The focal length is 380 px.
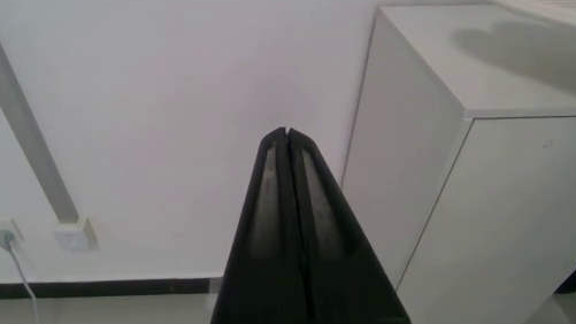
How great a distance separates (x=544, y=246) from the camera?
1.858 ft

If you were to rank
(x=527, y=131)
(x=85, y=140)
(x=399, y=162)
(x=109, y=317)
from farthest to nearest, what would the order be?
1. (x=109, y=317)
2. (x=85, y=140)
3. (x=399, y=162)
4. (x=527, y=131)

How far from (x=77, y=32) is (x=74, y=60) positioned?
0.050m

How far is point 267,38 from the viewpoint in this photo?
61.7 centimetres

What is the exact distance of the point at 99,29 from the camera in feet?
1.846

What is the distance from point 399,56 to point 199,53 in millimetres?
318

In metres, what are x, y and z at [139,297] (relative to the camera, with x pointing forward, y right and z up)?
(1.011, -0.421, -0.381)

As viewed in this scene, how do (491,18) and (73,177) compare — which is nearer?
(491,18)

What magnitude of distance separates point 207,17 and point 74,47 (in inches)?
8.86

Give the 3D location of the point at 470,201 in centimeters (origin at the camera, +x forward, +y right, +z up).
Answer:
(46.7, 21.8, -4.8)

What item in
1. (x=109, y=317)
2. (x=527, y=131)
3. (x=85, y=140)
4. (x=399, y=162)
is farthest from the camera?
(x=109, y=317)

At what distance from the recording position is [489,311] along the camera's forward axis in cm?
71.8

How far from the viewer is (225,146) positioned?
0.741m

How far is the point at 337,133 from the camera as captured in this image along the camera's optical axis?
75.9 cm

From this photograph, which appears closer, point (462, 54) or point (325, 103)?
point (462, 54)

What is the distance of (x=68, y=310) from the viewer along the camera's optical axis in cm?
96.2

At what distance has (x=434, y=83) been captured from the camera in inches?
17.10

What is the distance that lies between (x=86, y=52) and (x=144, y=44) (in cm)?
9.7

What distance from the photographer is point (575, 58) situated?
45.1 cm

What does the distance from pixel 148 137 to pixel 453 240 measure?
54.7 centimetres

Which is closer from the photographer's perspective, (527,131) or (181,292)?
(527,131)

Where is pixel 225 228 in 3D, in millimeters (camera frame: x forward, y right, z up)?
(890, -154, -160)

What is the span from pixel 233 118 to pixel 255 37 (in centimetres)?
16.3
